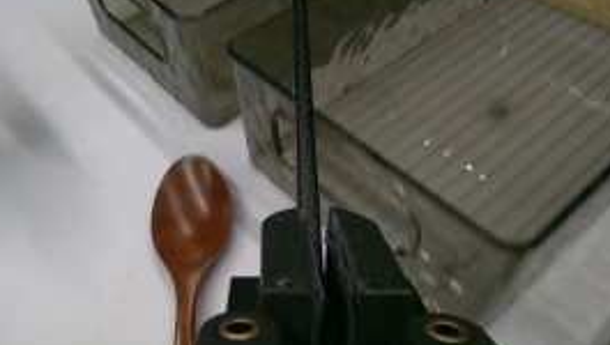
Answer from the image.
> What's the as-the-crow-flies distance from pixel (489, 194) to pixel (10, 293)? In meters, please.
Around 0.246 meters.
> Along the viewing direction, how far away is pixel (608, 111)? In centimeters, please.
About 29.6 centimeters.
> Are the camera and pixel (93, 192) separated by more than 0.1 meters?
yes
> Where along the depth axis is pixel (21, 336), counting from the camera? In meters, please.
0.218 meters or so.
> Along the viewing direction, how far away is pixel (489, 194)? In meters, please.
Approximately 0.261 meters.
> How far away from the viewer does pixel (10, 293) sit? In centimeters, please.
The depth is 23.4 centimeters.
